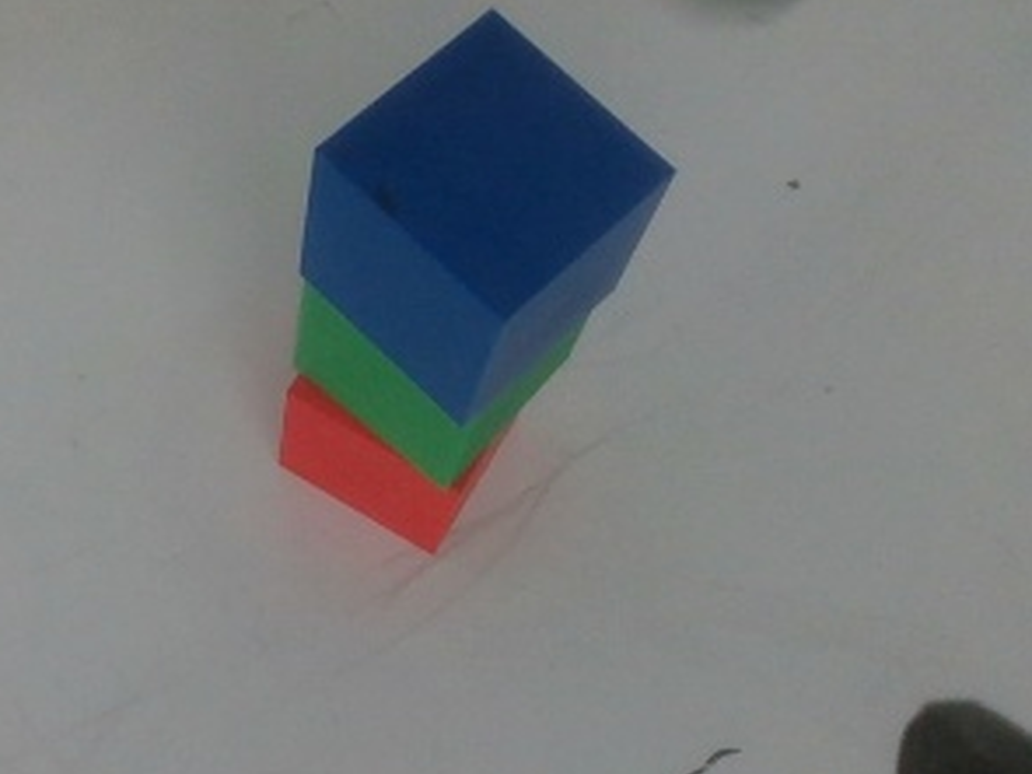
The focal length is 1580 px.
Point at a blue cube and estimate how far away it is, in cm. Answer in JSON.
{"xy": [488, 183], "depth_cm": 30.0}
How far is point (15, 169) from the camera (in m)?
0.484
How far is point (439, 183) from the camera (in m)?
0.298
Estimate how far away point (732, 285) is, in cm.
48.3
